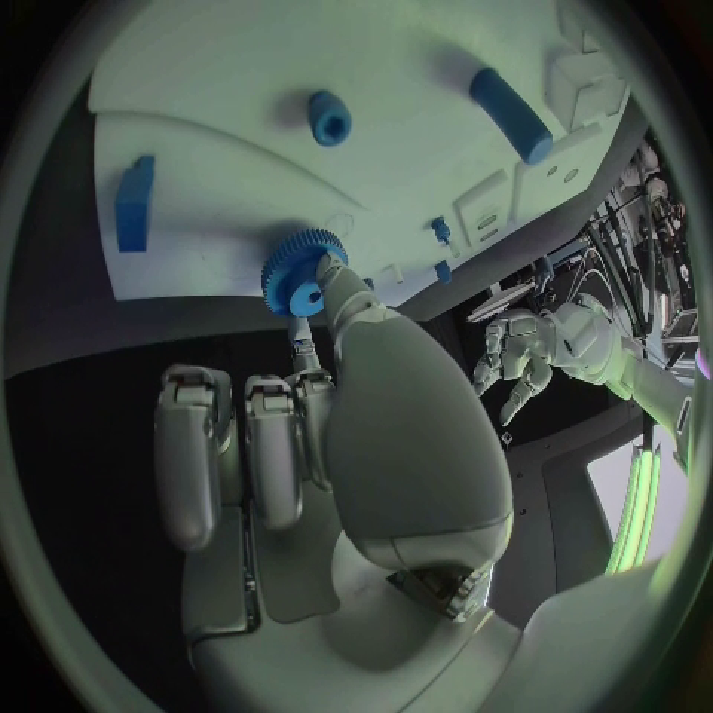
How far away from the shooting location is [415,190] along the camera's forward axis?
0.12m

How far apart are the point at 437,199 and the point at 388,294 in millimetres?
171

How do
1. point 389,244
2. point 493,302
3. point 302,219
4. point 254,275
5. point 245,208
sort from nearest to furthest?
point 245,208, point 302,219, point 254,275, point 389,244, point 493,302

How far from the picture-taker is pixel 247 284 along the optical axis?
154mm

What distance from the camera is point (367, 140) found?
0.242 feet

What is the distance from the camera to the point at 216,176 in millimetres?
64

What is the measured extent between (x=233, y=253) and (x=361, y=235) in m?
0.10

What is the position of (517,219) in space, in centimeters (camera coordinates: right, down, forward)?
(21.9, -14.5, 18.5)

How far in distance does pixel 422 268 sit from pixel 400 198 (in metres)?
0.15

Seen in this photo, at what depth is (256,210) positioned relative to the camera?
3.66 inches

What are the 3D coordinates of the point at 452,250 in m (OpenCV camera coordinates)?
(0.123, -0.103, 0.212)

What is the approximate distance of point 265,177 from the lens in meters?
0.08

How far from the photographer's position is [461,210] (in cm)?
14.7

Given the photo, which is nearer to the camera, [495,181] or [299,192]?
[299,192]

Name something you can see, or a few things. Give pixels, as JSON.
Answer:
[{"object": "blue gear", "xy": [302, 278]}, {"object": "board", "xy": [268, 104]}]

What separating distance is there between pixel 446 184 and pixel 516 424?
308.9cm

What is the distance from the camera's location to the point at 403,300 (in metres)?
0.37

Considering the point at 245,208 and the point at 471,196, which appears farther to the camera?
the point at 471,196
